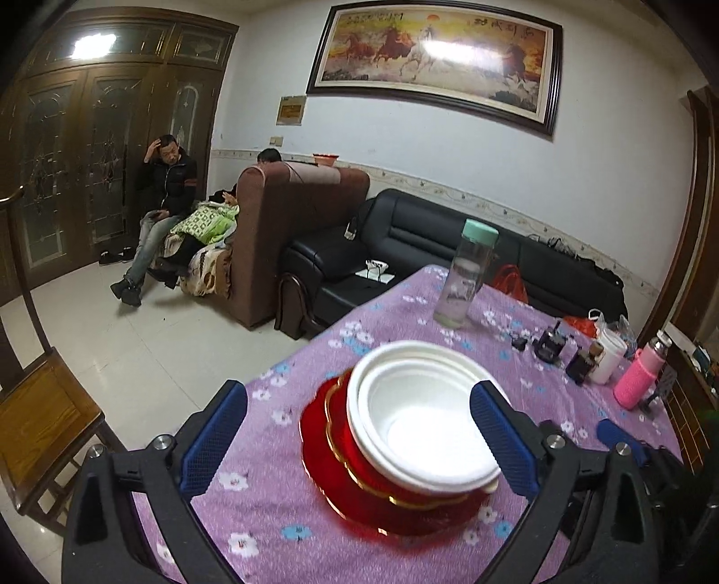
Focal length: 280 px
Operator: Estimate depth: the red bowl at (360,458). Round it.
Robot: 0.2 m
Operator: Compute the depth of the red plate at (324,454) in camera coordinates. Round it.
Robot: 0.2 m
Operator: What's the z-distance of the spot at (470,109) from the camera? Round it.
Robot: 1.4 m
